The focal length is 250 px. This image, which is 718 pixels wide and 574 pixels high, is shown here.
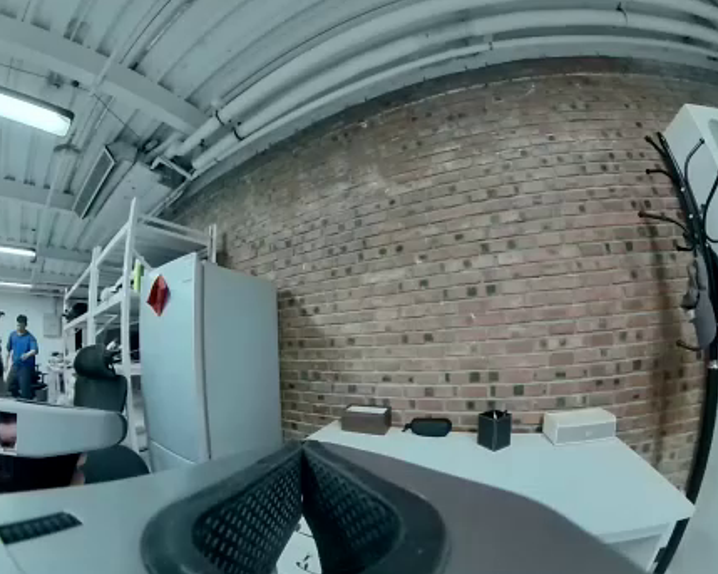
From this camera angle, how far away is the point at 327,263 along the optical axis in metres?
1.334

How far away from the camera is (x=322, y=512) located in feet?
0.251

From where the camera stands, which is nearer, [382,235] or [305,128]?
[382,235]

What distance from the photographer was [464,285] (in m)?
1.086

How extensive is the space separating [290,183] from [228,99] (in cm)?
70.2

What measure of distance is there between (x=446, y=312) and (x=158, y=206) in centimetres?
258.8

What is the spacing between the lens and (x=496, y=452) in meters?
0.744

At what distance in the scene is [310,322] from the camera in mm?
1314

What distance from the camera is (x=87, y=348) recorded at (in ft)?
2.679

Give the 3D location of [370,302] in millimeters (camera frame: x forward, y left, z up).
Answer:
(1218, -57, -71)

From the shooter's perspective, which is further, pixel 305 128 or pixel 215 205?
pixel 215 205

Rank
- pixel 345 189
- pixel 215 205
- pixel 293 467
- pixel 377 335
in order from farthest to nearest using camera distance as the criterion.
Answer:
pixel 215 205 → pixel 345 189 → pixel 377 335 → pixel 293 467

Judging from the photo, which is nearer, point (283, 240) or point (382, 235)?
point (382, 235)

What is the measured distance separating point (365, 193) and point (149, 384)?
1.441m

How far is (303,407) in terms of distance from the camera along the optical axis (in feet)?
4.081

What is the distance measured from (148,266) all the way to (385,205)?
1.368 meters

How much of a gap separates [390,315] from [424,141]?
2.961ft

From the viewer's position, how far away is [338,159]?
1421 millimetres

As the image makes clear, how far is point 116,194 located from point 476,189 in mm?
2823

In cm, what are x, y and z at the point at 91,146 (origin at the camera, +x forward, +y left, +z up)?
(134.6, 224.6, 137.8)

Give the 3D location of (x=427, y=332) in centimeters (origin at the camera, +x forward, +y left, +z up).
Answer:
(110.5, -30.3, -19.2)

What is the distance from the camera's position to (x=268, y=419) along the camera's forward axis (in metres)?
1.100

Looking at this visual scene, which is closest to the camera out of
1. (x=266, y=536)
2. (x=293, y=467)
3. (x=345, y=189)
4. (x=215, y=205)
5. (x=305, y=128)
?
(x=266, y=536)
